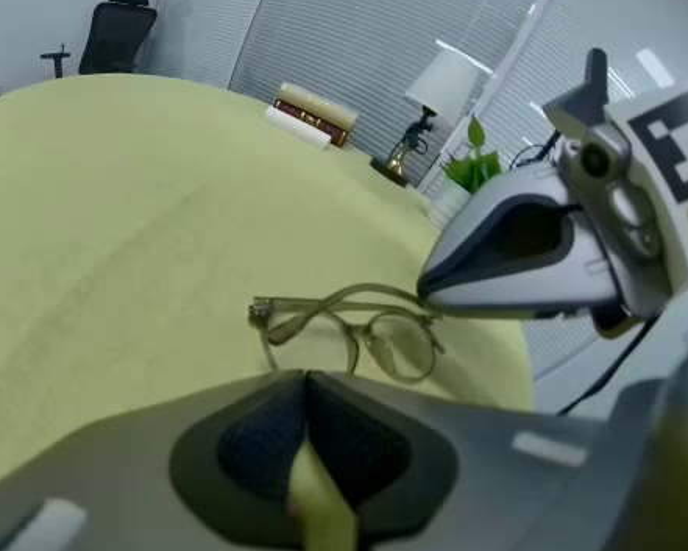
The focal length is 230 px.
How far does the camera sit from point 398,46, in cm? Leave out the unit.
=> 64.1
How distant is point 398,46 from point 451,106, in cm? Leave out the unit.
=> 44.3
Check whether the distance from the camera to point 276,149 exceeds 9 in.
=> yes
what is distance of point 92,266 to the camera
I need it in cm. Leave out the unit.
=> 8.4
